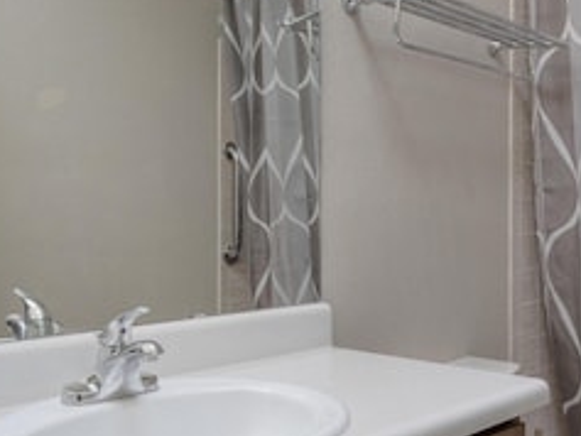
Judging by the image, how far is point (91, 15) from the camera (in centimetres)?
119

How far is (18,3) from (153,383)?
582mm

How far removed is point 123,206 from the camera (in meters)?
1.21

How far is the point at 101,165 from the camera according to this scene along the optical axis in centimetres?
119

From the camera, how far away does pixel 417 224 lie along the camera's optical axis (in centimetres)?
166

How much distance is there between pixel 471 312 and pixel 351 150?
0.60 m

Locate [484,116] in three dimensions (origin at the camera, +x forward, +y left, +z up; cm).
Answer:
(188, -52, 27)

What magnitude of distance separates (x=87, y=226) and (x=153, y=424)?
1.07 ft

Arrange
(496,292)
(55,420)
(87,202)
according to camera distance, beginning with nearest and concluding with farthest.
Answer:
(55,420)
(87,202)
(496,292)

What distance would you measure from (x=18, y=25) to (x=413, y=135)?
34.2 inches

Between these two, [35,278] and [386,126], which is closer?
[35,278]

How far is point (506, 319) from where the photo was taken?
1.93 meters

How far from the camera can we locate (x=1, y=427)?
2.94 ft

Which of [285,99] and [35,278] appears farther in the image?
[285,99]

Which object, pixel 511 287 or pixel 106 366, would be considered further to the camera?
pixel 511 287

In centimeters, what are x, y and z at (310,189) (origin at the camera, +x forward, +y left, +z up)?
(144, -5, 6)

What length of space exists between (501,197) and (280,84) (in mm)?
827

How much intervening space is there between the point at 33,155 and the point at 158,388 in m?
0.39

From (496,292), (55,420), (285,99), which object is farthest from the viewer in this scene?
(496,292)

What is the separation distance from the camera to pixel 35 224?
112 cm

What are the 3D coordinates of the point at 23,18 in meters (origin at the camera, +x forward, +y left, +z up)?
(1.12, 0.38, 0.29)

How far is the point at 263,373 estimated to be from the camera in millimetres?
1204

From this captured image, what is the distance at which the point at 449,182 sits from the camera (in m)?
1.76
